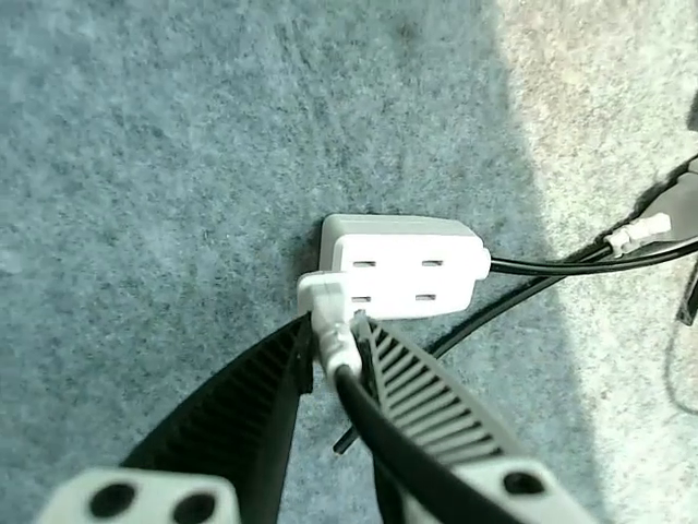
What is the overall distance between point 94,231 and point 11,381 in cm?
5.7

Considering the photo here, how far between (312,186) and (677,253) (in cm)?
14.7

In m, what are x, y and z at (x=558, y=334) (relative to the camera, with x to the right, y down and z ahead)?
(0.087, 0.030, 0.204)

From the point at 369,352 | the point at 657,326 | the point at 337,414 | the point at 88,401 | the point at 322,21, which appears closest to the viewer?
the point at 369,352

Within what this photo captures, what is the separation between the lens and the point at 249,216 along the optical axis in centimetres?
15.2

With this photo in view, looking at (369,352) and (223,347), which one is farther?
(223,347)

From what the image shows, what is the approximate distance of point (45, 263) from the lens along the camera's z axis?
143 millimetres

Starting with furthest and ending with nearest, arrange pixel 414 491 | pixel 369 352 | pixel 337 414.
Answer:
pixel 337 414 > pixel 369 352 > pixel 414 491

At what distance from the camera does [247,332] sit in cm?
16.8

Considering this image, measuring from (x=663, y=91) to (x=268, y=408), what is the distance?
17.0 centimetres

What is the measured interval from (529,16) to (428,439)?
0.422 feet

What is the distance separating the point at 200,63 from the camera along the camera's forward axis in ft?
0.435

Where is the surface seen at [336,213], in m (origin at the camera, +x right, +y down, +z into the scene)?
(-0.004, -0.016, 0.159)

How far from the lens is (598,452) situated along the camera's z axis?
0.241 metres

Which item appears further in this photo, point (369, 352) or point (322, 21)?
point (322, 21)

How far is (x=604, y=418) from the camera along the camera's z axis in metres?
0.232

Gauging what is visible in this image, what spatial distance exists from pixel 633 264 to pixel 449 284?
0.084 metres

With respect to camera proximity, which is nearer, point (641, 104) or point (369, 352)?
point (369, 352)

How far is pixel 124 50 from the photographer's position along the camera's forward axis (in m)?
0.127

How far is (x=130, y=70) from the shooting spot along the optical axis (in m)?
0.129

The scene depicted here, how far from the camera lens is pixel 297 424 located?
0.189 metres

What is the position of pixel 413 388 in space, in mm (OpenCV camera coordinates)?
(13, 26, 101)

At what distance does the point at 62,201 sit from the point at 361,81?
9.1 centimetres
